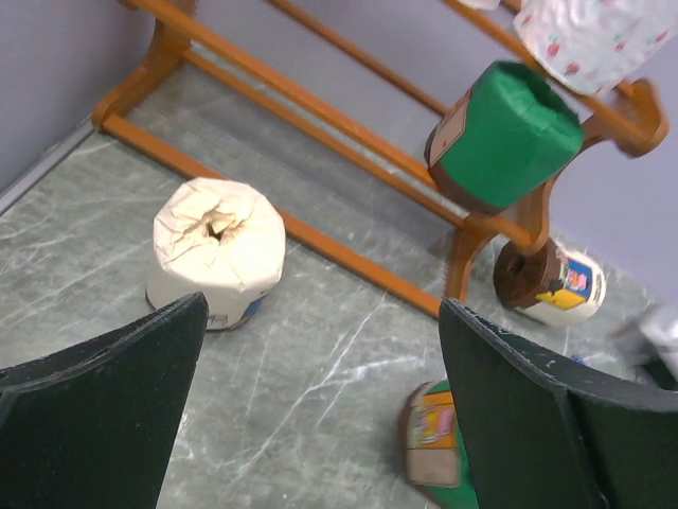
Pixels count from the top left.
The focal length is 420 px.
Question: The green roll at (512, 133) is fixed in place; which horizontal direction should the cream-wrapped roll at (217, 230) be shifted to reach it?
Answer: right

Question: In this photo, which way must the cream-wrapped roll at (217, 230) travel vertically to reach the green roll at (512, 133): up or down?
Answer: up

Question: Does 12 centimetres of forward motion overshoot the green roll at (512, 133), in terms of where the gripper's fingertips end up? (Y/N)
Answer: N

